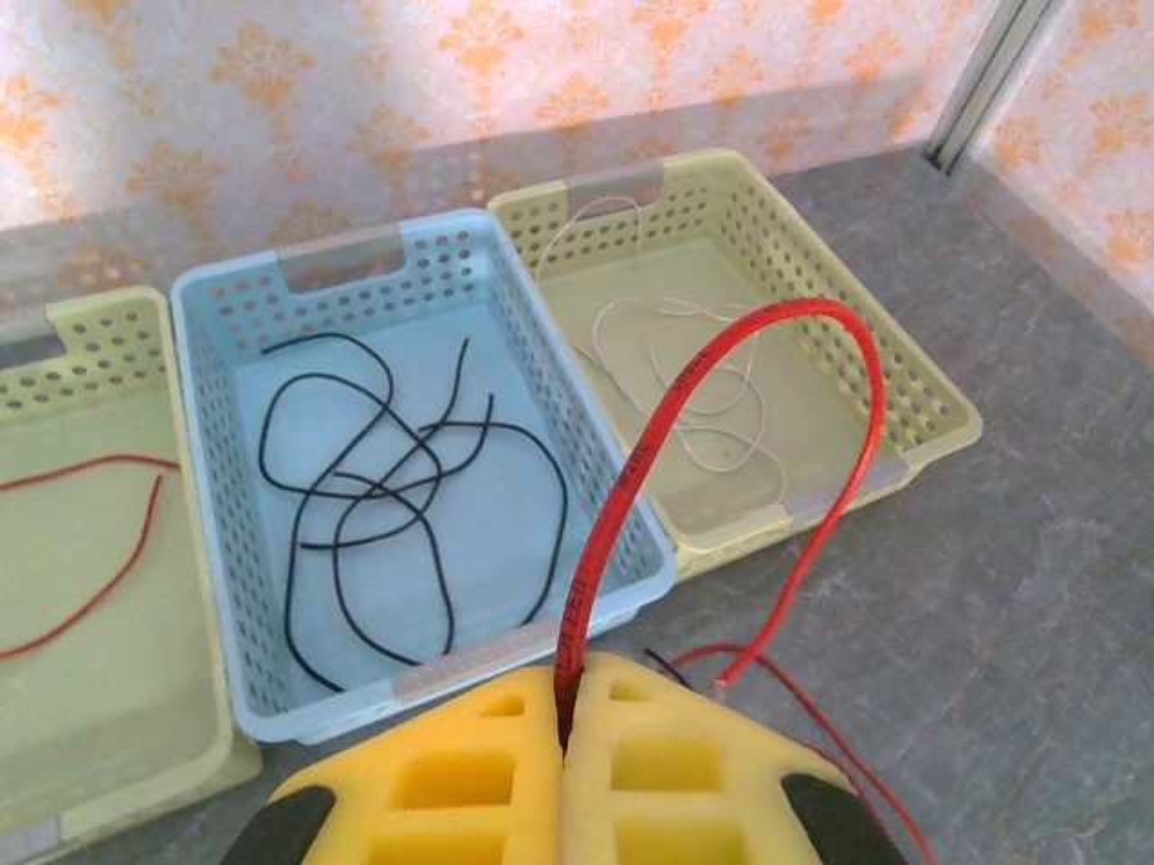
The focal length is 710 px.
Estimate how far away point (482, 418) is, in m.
0.484
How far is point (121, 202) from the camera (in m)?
0.464
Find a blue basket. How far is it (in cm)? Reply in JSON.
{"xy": [419, 287], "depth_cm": 50.7}
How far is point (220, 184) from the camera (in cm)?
48.0
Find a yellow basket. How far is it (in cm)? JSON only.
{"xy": [118, 737], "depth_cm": 36.0}
